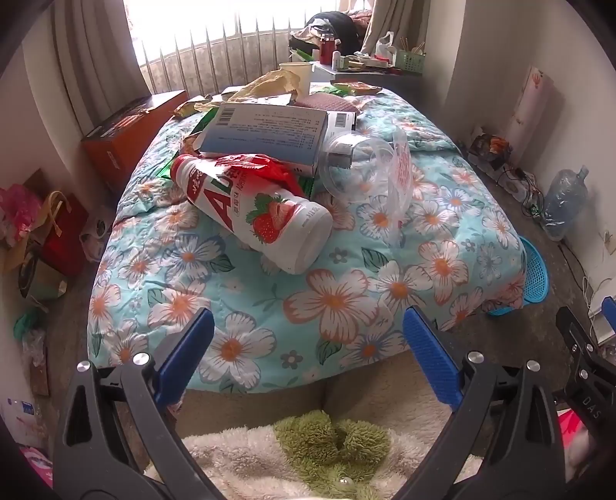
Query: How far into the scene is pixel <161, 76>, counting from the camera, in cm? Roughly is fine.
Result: ~147 cm
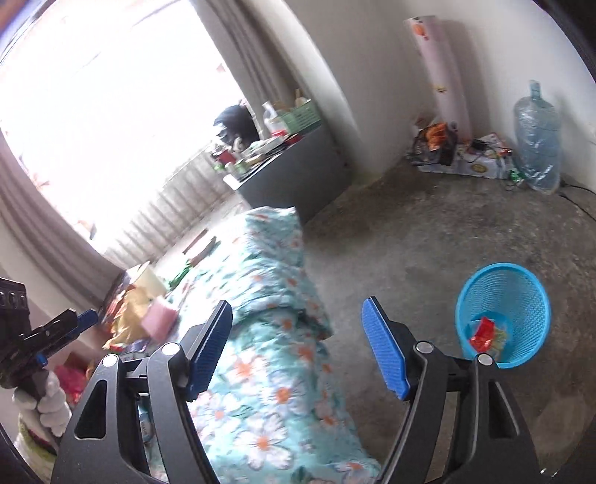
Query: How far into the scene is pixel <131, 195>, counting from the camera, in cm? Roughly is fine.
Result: ~193 cm
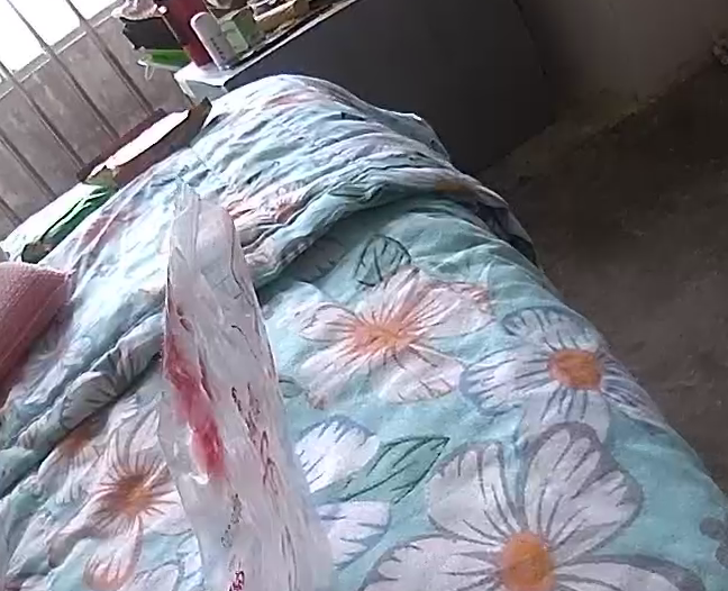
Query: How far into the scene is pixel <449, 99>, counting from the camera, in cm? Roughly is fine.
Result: ~124 cm
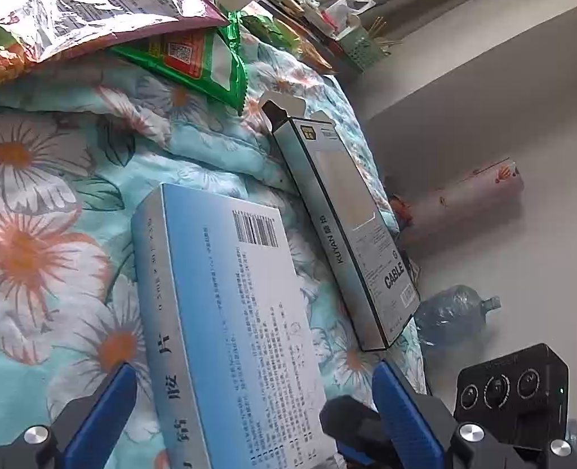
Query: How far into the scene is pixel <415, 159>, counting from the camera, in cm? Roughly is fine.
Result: ~171 cm
